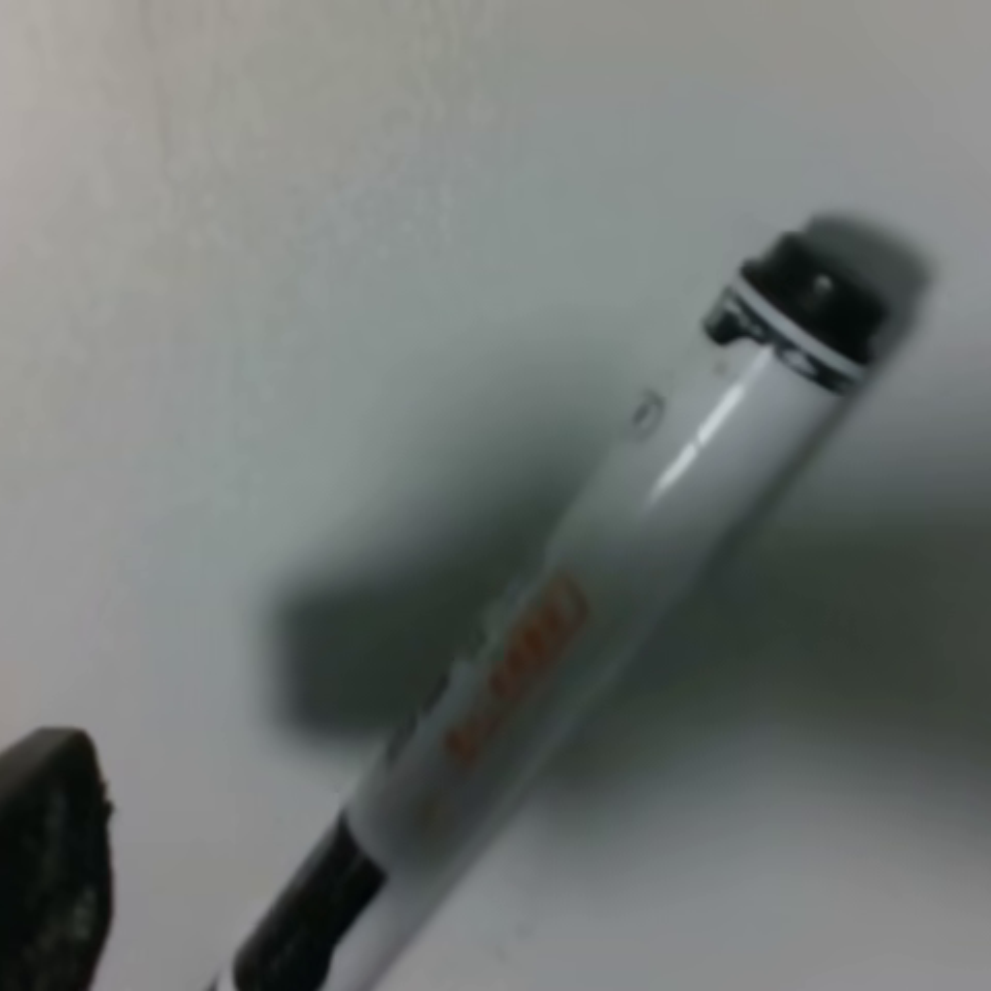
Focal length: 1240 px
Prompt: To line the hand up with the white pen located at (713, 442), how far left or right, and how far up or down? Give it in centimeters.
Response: right: 1.3 cm / up: 3.4 cm

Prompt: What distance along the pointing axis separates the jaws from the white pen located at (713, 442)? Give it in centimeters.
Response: 1.2 cm

